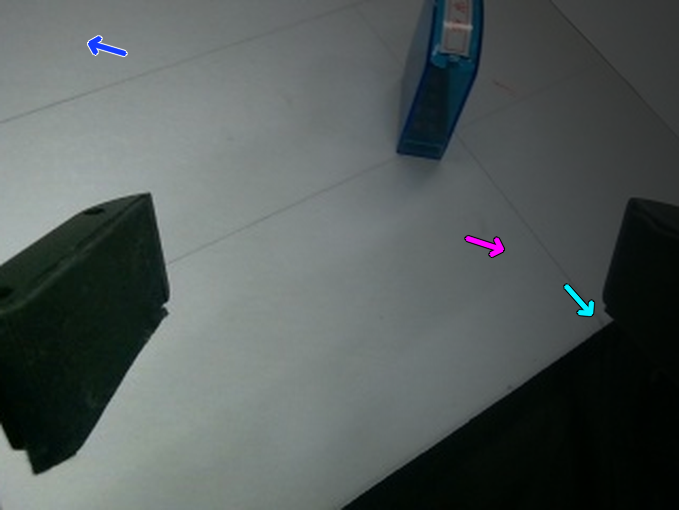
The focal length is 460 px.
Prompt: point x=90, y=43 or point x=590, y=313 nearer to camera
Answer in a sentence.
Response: Weighing point x=90, y=43 against point x=590, y=313 for camera distance, the nearer is point x=590, y=313.

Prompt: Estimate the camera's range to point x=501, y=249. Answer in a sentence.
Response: Point x=501, y=249 has a depth from the camera of 18.6 cm.

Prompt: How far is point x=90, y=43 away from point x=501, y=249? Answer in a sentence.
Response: The actual distance between point x=90, y=43 and point x=501, y=249 is close to 20.5 cm.

